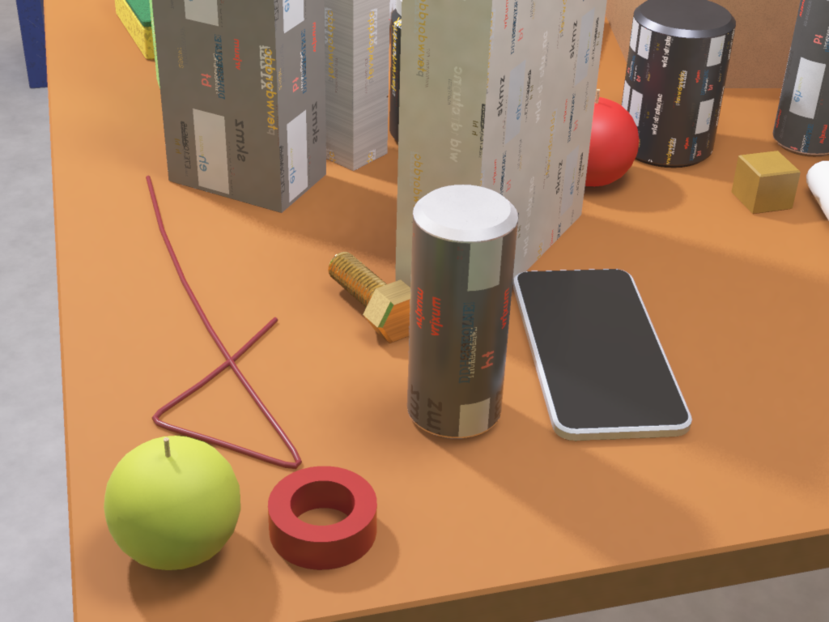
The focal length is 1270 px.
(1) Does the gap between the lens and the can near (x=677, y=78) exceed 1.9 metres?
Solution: no
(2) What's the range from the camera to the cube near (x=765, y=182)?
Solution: approx. 0.894 metres
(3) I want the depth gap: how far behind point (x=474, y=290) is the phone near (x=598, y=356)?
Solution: approx. 0.113 metres
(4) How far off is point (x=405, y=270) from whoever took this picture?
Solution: approx. 0.789 metres
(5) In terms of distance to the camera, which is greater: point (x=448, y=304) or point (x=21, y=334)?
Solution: point (x=21, y=334)
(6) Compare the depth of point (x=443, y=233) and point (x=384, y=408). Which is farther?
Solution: point (x=384, y=408)
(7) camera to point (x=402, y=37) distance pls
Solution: approx. 0.704 metres
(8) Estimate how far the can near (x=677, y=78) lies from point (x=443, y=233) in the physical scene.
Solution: approx. 0.365 metres
